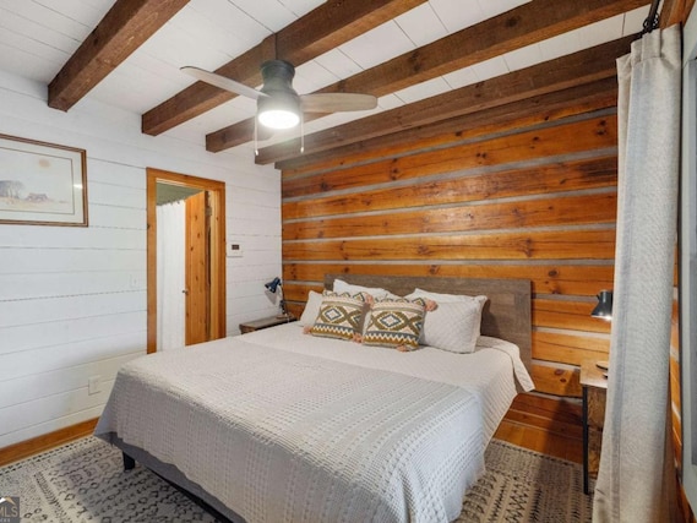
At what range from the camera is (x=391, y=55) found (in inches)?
82.4

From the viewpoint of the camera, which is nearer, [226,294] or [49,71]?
[49,71]

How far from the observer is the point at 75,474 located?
6.87 ft

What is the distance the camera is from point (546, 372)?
2686 mm

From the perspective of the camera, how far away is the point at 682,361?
4.15 feet

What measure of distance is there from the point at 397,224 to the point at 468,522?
7.51 ft

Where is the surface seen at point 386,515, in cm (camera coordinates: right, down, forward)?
(11, 76, 107)

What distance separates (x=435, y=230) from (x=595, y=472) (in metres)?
1.93

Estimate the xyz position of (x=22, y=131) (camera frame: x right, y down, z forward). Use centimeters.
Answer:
(-217, -86, 227)

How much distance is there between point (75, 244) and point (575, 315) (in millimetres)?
3627

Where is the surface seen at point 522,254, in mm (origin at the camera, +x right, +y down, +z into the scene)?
(1314, -56, 2770)

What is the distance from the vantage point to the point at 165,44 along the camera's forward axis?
1.92 m

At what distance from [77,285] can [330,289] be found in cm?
218

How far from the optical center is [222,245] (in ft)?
11.8

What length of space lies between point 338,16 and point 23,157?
226 cm

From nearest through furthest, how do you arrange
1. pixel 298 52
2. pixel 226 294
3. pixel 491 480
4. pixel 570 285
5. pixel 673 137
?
1. pixel 673 137
2. pixel 298 52
3. pixel 491 480
4. pixel 570 285
5. pixel 226 294

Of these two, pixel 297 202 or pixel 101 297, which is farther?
pixel 297 202

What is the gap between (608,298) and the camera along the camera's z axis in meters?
2.09

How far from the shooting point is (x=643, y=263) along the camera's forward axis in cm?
139

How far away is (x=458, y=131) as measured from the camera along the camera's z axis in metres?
3.00

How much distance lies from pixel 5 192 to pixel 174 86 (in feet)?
4.22

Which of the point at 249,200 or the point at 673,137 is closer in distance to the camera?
the point at 673,137

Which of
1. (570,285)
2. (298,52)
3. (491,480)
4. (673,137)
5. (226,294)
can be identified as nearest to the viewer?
(673,137)
